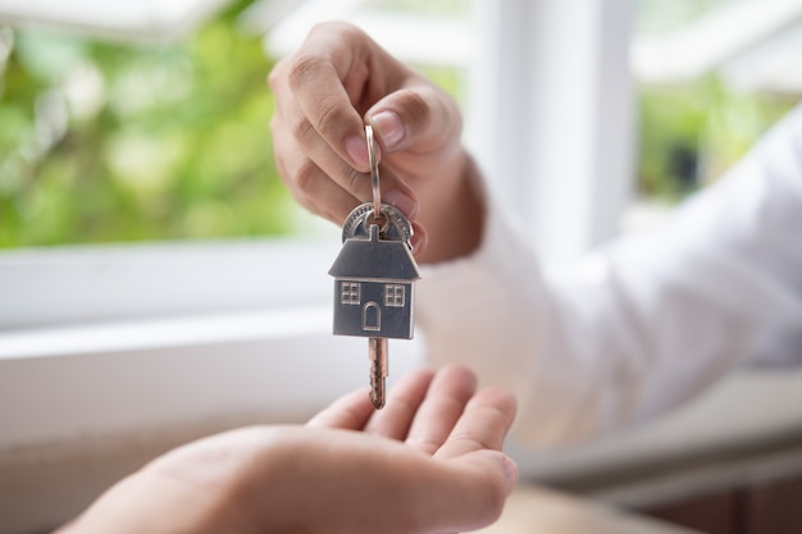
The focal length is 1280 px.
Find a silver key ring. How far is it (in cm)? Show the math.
Position in the image: (374, 173)
Endpoints: (368, 124), (378, 217)
Size in the image = √((378 − 368)² + (217 − 124)²) = 94 px
True size ≈ 2.7 cm
Depth = focal length × true size / size in the image = 1280 × 2.7 / 94 = 36.8 cm
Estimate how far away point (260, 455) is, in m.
0.333
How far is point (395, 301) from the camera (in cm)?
37.5
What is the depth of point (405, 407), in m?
0.436
